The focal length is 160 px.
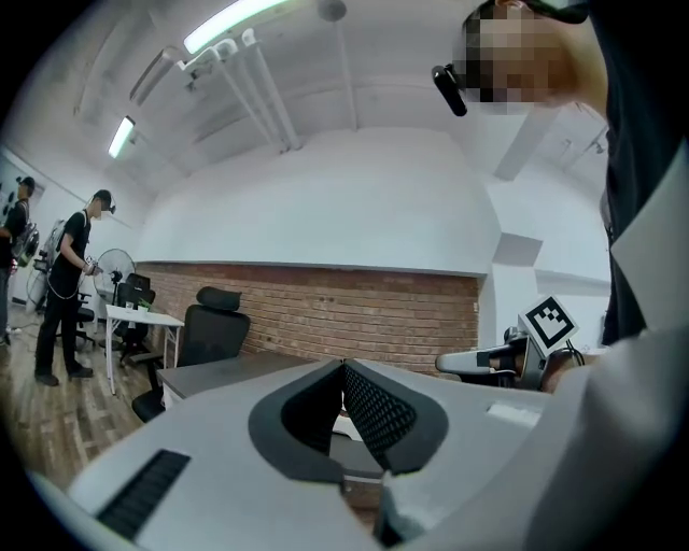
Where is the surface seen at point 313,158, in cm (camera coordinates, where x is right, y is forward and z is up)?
(-30.8, 145.7, 121.0)

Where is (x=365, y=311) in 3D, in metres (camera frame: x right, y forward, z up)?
(0.153, 1.119, -0.253)

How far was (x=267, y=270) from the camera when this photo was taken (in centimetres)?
134.5

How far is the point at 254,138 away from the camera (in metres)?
1.655

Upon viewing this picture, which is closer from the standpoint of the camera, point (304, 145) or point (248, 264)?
point (248, 264)

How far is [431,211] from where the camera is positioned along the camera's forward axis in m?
1.083

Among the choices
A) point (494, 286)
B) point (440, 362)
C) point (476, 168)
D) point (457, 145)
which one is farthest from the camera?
point (457, 145)

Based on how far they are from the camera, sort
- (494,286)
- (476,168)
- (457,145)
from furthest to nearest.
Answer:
1. (457,145)
2. (476,168)
3. (494,286)

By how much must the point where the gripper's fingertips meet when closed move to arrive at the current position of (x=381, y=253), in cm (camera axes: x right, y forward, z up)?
(24.5, 95.3, 20.1)

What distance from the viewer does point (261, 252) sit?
124.0cm

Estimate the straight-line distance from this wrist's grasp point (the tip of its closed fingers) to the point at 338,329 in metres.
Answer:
1.060

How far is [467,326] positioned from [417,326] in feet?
1.254

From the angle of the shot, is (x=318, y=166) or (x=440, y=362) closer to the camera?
(x=440, y=362)

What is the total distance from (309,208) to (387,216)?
628mm

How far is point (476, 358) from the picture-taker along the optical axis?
16.2 centimetres

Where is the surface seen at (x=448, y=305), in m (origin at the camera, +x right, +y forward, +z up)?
(0.740, 1.027, -0.210)

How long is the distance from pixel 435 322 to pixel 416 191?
3.317ft

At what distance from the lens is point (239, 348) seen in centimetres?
94.7

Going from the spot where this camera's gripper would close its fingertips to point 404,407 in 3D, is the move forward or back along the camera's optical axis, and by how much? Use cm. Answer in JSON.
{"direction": "back", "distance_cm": 5.1}

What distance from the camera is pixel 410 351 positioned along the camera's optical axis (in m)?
0.994

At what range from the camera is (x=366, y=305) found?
1.130 m

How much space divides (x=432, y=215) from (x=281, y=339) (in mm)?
1471

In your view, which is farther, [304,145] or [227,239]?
[304,145]

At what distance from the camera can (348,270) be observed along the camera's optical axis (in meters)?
1.220

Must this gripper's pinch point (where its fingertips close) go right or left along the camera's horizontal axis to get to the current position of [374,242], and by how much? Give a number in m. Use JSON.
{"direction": "right", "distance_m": 0.201}

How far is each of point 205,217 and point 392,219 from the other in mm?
2093

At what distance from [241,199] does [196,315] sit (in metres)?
1.240
